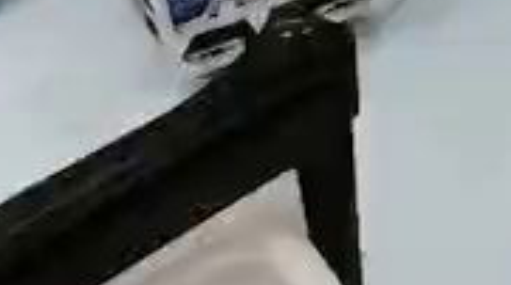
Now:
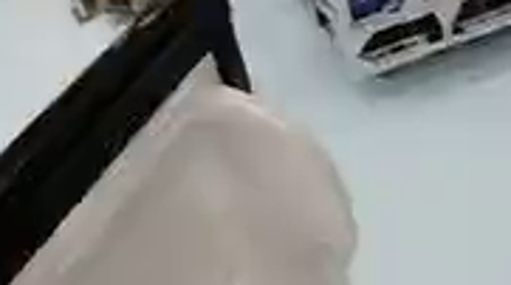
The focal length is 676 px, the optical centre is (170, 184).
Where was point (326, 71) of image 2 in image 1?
[155, 74]
